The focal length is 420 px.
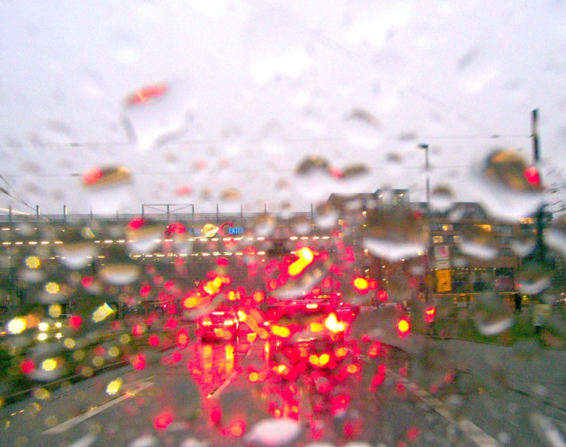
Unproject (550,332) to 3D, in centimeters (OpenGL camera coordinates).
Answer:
(1073, -419, -1512)

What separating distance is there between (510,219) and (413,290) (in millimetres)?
4557

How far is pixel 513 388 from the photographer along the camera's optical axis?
22.0ft

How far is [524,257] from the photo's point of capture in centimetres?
1325

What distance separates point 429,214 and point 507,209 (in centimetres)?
293

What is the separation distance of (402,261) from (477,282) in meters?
3.09

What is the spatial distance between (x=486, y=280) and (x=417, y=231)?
3.36m

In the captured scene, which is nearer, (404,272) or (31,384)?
(31,384)

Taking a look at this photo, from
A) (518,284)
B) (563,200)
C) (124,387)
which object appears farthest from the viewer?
(518,284)

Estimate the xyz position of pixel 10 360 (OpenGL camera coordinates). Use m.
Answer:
(-9.44, -4.80, -14.97)

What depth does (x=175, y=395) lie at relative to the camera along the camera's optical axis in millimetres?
7259

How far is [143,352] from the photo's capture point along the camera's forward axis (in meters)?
15.1

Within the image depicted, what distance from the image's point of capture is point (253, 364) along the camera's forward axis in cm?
1143

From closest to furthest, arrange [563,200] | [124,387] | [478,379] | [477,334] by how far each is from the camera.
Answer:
[478,379]
[124,387]
[563,200]
[477,334]

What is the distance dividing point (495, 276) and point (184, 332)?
21.5m

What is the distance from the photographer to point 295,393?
9.97 meters

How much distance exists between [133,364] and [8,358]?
20.8 ft

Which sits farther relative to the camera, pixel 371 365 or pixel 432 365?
pixel 432 365

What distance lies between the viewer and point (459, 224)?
16279 millimetres

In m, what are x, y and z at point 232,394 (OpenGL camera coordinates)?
(-0.93, -3.10, -7.36)

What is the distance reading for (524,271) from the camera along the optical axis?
49.6 feet

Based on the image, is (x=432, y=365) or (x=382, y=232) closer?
(x=432, y=365)

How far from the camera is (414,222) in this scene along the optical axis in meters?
16.9
